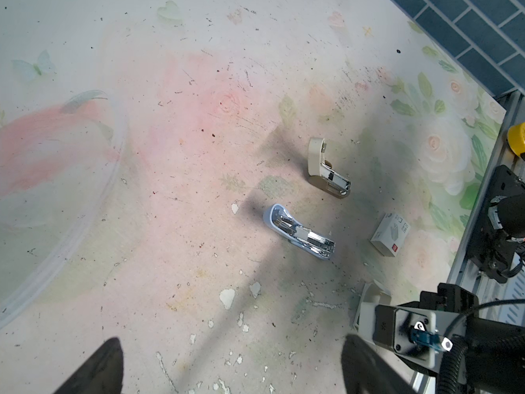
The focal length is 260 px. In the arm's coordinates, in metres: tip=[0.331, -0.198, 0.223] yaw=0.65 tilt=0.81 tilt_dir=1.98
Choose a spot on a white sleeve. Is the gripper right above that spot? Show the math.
White sleeve: pixel (391, 233)
Where the gripper would land: (180, 307)
Gap right in the image ≈ 0.282 m
Gap up in the image ≈ 0.083 m
Image right, in the arm's axes = (cos(yaw), sin(yaw)) = (cos(0.65), sin(0.65)) = (0.796, 0.605)
Image up, in the arm's axes = (-sin(yaw), cos(yaw)) = (-0.605, 0.796)
Move = gap right × image right + gap up × image up = 0.282 × (0.796, 0.605) + 0.083 × (-0.605, 0.796) = (0.174, 0.237) m
Target = tip + move = (0.331, -0.198) + (0.174, 0.237) = (0.505, 0.039) m
Distance to move = √(0.174² + 0.237²) = 0.294 m
Lined up (within 0.02 m)? 0.294 ≥ 0.02, so no
